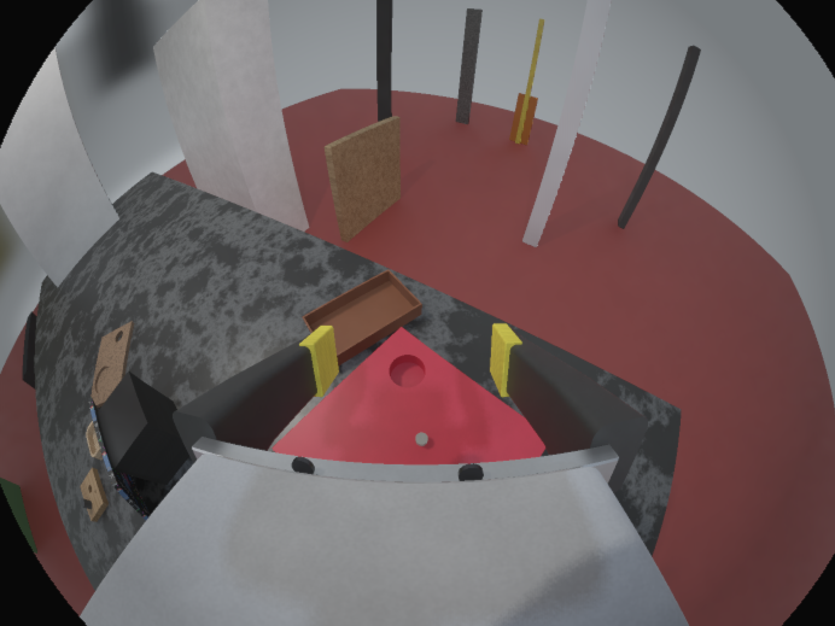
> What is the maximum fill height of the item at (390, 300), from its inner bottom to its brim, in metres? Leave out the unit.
0.019
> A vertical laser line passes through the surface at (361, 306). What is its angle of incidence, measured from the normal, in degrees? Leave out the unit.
0
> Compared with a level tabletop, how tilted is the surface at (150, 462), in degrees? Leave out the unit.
90
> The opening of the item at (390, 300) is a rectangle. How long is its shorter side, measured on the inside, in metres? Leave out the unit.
0.067
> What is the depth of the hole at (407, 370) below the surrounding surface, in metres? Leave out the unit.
0.016
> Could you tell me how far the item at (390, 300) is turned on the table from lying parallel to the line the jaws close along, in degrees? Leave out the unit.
38
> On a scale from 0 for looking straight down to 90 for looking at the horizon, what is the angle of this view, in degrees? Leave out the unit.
36
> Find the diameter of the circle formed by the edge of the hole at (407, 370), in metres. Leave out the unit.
0.034
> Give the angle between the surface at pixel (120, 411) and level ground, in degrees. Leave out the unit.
0
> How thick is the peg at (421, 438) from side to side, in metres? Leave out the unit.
0.010
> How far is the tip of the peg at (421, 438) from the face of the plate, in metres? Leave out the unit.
0.008
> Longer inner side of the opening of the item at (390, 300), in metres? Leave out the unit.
0.121
